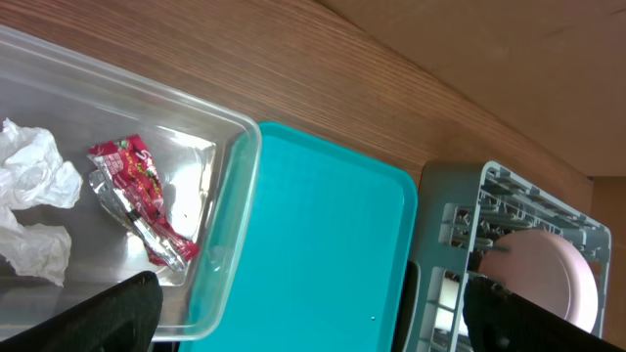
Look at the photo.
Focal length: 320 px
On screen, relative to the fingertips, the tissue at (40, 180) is higher.
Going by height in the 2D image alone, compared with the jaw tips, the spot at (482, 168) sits higher.
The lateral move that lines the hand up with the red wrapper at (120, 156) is 7 in left.
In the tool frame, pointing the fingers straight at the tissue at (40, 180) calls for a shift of 9 in left and 2 in down.
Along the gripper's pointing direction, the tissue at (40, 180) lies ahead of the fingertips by 6 in.
